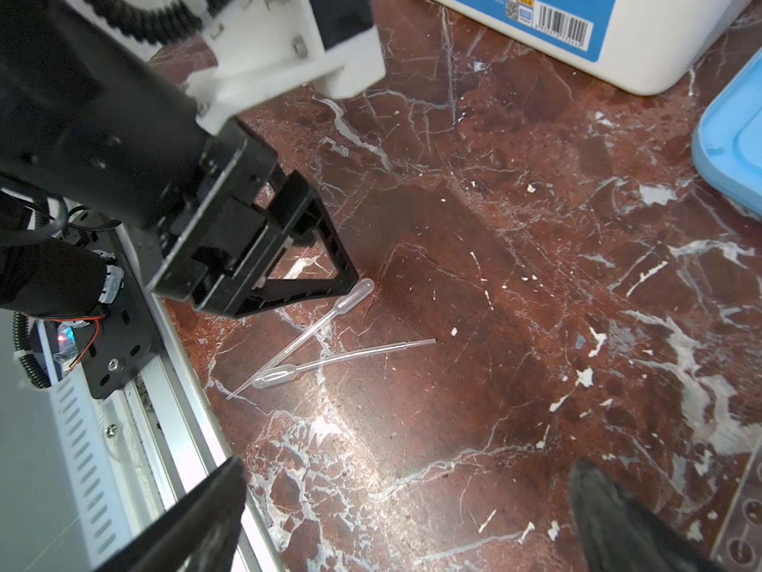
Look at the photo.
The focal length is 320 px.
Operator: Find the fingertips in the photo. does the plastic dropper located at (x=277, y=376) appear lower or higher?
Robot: Higher
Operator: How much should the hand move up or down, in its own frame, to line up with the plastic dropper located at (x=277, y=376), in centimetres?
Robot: Down 7.6 centimetres
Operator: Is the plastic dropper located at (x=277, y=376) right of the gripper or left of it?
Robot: Left
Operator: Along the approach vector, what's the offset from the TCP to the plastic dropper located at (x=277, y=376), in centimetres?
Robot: 12.7 centimetres
